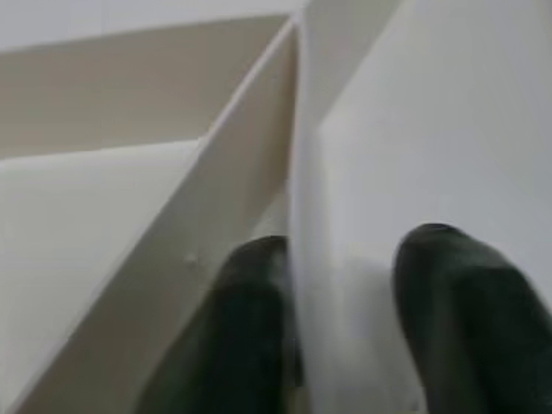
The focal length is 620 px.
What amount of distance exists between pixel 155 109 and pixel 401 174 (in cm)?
5.0

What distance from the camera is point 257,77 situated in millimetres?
103

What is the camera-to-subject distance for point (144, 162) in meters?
0.128

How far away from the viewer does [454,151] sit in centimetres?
12.3

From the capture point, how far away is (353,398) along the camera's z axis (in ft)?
0.313

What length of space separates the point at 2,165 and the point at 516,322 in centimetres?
11.3

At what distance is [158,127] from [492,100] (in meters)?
0.069

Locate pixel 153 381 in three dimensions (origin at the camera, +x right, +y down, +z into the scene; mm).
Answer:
(-14, 20, 70)

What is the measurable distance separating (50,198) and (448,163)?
8.3cm

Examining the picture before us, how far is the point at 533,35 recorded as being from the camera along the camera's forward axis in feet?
0.438

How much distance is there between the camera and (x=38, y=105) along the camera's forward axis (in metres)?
0.124

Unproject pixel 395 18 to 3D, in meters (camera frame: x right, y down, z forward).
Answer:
(0.027, -0.042, 0.138)

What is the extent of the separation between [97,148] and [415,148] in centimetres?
6.7

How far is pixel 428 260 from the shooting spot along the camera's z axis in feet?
0.277

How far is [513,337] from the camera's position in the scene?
2.53 inches

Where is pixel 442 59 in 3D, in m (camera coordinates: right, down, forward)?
(0.036, -0.032, 0.133)

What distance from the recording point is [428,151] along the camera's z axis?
123 mm
